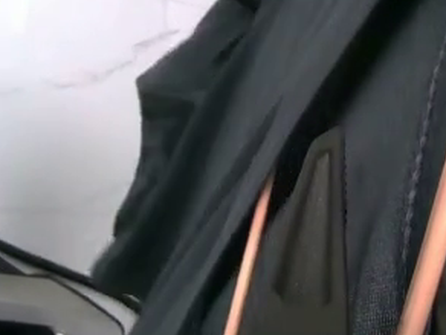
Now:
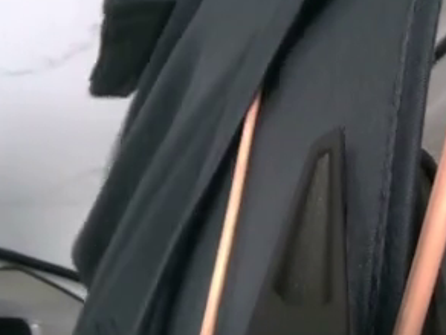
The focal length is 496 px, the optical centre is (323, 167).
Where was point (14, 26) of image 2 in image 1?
[63, 41]
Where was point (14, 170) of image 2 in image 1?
[51, 179]
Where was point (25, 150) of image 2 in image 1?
[63, 160]
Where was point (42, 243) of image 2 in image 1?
[71, 253]
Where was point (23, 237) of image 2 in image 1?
[54, 245]
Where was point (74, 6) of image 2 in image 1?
[120, 25]
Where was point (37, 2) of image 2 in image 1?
[86, 19]
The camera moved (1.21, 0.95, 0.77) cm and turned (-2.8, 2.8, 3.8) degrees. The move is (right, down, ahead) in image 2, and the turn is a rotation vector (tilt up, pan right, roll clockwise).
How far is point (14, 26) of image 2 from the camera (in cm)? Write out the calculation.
Same point in image 1: (63, 41)
Lens distortion: small
Without the rotation = (63, 41) rotated by (2.8, -2.8, -3.8) degrees = (19, 30)
Parallax in x = 19 - 14 = 5 px, too small to triangulate
Depth by eye ≈ 130.5 cm
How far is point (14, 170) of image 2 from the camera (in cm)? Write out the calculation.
Same point in image 1: (51, 179)
Lens distortion: small
Without the rotation = (51, 179) rotated by (2.8, -2.8, -3.8) degrees = (19, 174)
Parallax in x = 19 - 14 = 5 px, too small to triangulate
Depth by eye ≈ 112.9 cm
